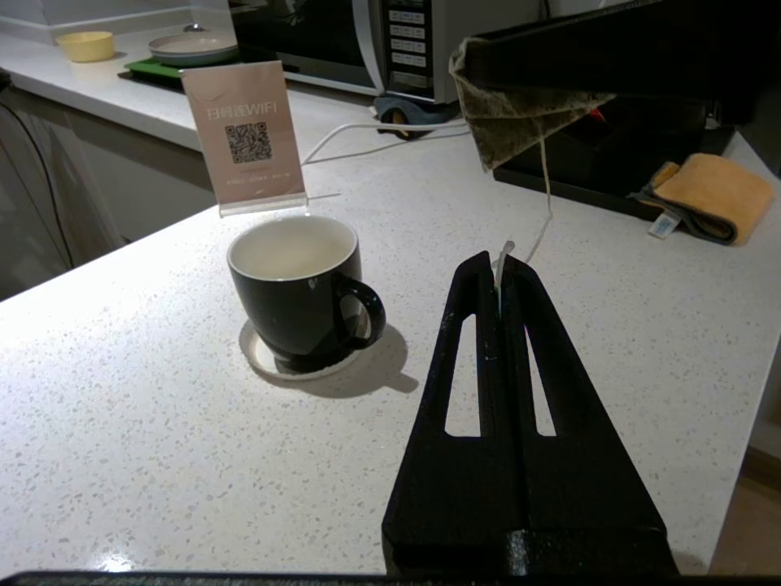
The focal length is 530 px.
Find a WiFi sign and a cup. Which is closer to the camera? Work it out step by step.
WiFi sign: at (246, 135), depth ≈ 57.3 cm
Cup: at (294, 300), depth ≈ 35.2 cm
Compare the depths: 35.2 < 57.3
Closer: cup
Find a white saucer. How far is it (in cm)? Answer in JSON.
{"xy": [262, 362], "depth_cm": 41.6}
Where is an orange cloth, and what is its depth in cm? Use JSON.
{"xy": [713, 196], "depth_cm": 57.0}
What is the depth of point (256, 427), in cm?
36.7
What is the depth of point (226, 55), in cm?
106.5
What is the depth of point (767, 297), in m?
0.478
